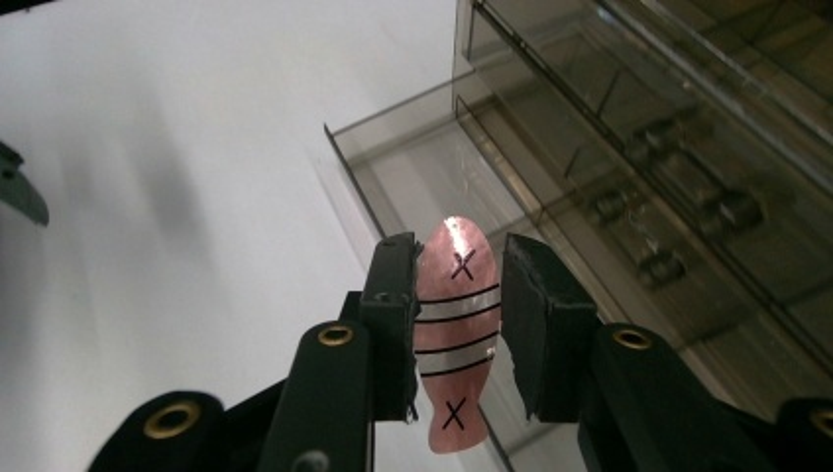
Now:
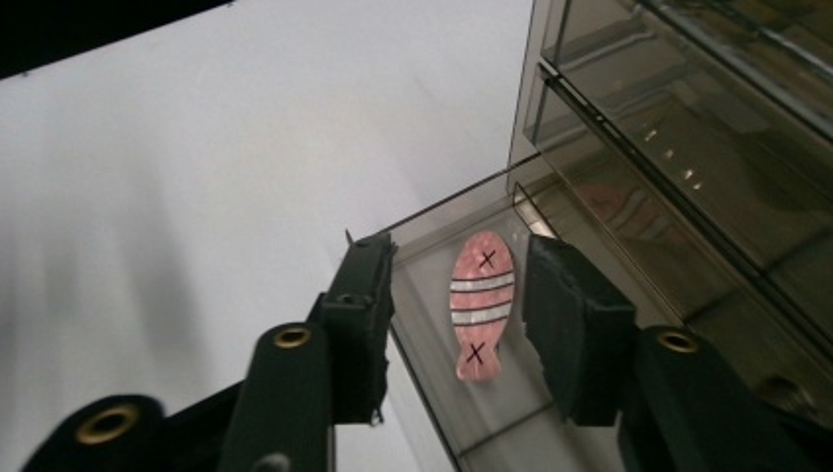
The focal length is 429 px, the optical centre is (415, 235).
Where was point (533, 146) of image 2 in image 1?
[469, 63]
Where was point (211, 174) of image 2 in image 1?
[206, 96]
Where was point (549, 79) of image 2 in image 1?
[475, 5]
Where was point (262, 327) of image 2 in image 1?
[254, 210]
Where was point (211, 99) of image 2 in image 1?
[203, 36]
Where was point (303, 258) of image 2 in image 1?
[287, 160]
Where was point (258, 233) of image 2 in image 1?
[249, 141]
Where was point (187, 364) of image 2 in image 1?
[192, 238]
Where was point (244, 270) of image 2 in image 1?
[238, 169]
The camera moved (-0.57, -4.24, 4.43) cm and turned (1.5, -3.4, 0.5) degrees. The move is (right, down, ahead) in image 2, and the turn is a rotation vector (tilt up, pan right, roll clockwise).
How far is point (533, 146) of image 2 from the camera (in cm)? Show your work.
Match in image 1: (469, 63)
Lens distortion: small
Without the rotation = (469, 63) rotated by (-1.5, 3.4, -0.5) degrees = (493, 74)
Disparity in y = 74 - 146 = -72 px
Pixels from centre = 74 - 235 = -161 px
Depth = (focal length * move down - pixels from centre * move ahead) / disparity = (429 * (-4.24) - (-161) * 4.43) / (-72) = (-1818.96 - (-713.23)) / (-72) = -1105.73 / (-72) = 15.4 cm
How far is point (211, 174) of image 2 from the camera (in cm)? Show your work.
Match in image 1: (206, 96)
Lens distortion: small
Without the rotation = (206, 96) rotated by (-1.5, 3.4, -0.5) degrees = (237, 113)
Disparity in y = 113 - 174 = -61 px
Pixels from centre = 113 - 235 = -122 px
Depth = (focal length * move down - pixels from centre * move ahead) / disparity = (429 * (-4.24) - (-122) * 4.43) / (-61) = (-1818.96 - (-540.46)) / (-61) = -1278.5 / (-61) = 21.0 cm
